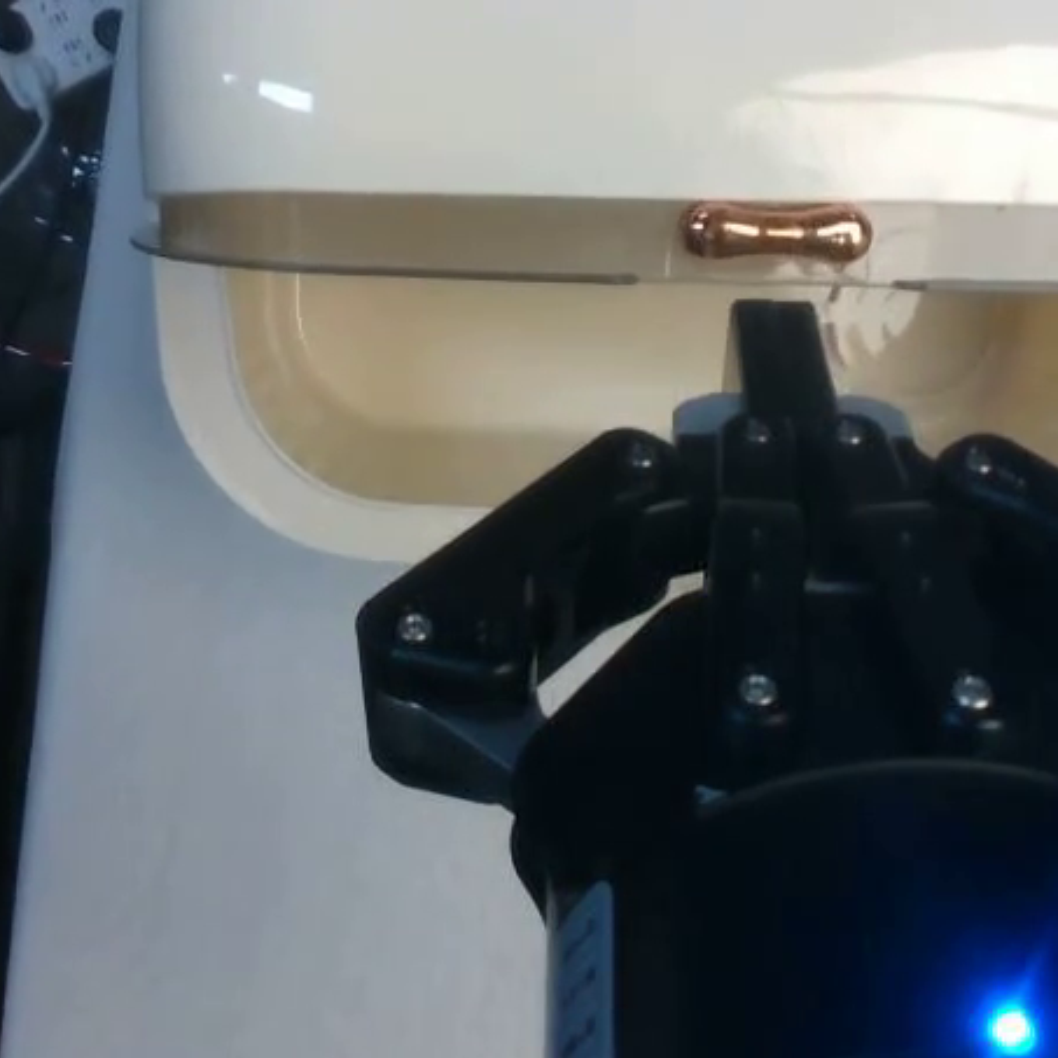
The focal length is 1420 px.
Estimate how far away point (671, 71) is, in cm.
32.0
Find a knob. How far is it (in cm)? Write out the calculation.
Position in the image: (778, 232)
Edges: (680, 231), (872, 235)
Size in pixels = √((872 − 680)² + (235 − 231)²) = 192 px
True size ≈ 4.5 cm
Distance = focal length × true size ÷ size in pixels = 1420 × 4.5 ÷ 192 = 33.3 cm
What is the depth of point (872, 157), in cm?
32.6
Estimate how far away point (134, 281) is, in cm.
60.1
